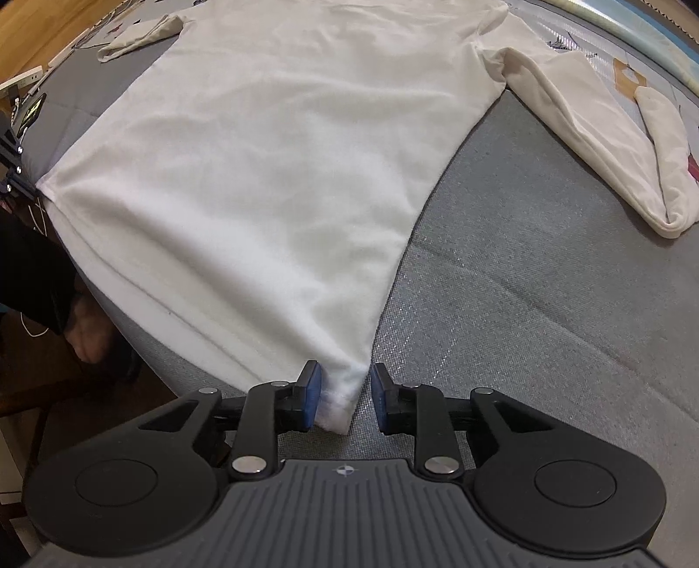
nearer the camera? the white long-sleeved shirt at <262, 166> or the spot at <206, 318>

The spot at <206, 318>.

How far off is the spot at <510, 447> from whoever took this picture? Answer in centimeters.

The spot at <510, 447> sits about 5.9 centimeters away.

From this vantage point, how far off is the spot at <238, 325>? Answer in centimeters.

The depth is 18.9 centimeters.

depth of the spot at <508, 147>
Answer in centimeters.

The camera is 21.6 centimeters from the spot at <508, 147>.

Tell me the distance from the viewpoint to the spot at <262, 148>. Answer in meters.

Around 0.236 meters.

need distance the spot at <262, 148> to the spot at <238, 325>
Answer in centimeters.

Estimated: 14.2 centimeters.

